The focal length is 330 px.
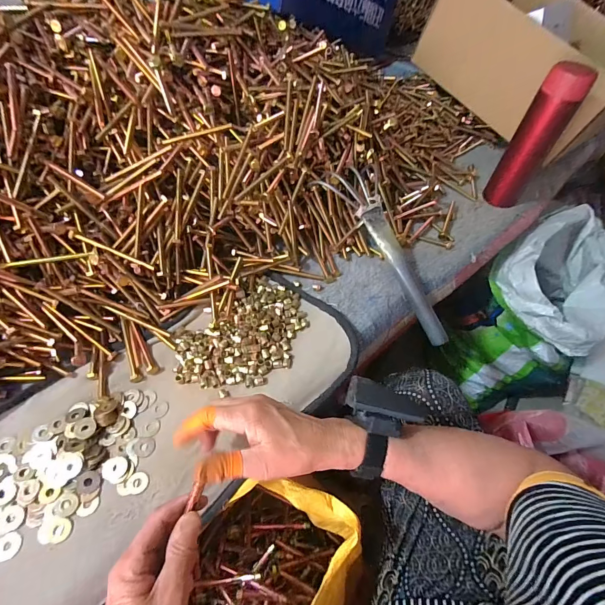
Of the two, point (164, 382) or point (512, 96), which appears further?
point (512, 96)

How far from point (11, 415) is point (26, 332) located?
0.098 metres

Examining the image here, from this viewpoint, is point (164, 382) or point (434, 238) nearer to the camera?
point (164, 382)

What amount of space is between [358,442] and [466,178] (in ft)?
1.950

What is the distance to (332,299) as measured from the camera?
0.483 metres

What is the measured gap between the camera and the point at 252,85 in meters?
0.504

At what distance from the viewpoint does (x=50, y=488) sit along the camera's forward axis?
0.340 metres

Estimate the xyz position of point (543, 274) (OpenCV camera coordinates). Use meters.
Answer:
(0.578, -0.065, 0.788)

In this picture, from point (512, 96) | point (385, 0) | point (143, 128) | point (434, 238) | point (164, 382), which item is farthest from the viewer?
point (385, 0)

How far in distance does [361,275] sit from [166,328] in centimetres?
29.0

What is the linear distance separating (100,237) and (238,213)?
0.179 m

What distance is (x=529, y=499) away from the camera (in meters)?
0.273

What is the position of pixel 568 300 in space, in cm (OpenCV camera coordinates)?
(52.5, -0.3, 64.4)

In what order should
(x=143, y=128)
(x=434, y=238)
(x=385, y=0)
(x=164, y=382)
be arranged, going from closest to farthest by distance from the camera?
(x=164, y=382)
(x=143, y=128)
(x=434, y=238)
(x=385, y=0)

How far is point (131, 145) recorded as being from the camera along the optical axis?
17.71 inches

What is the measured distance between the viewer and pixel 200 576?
1.419ft

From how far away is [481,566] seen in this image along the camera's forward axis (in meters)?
0.331

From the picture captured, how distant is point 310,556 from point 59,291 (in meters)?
0.492

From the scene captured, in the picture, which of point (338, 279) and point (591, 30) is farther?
point (591, 30)

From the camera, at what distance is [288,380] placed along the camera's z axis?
41.4 cm

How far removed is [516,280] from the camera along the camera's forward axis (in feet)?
1.947

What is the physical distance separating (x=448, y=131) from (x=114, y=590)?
0.874 metres

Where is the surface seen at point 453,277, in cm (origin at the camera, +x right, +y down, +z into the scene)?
(24.3, -3.9, 53.2)
